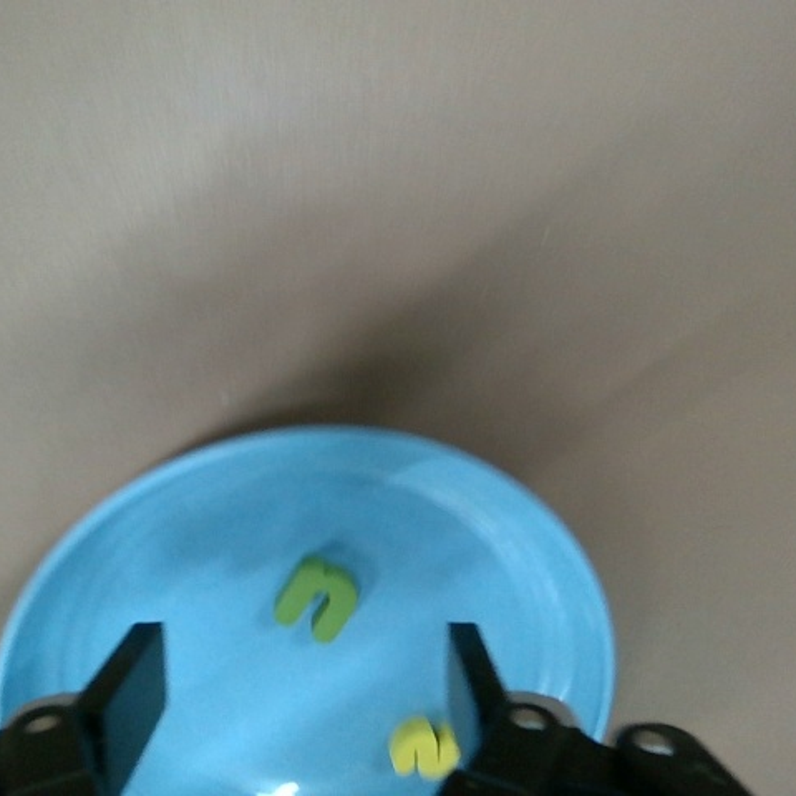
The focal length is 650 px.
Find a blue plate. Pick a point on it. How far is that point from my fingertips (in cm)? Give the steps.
Where the fingertips would meet: pixel (306, 648), depth ≈ 16.4 cm
Blue plate: pixel (277, 712), depth ≈ 22.7 cm
Forward = object depth - fingertip depth = 22.7 - 16.4 = 6.3 cm
Right of the fingertips ≈ -1.4 cm
Down from the fingertips ≈ 4.7 cm
Distance = √(forward² + right² + down²) = √(6.3² + (-1.4)² + 4.7²) = 8.0 cm
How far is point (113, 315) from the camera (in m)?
0.189
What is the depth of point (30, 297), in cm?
18.5
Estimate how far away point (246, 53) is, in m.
0.175
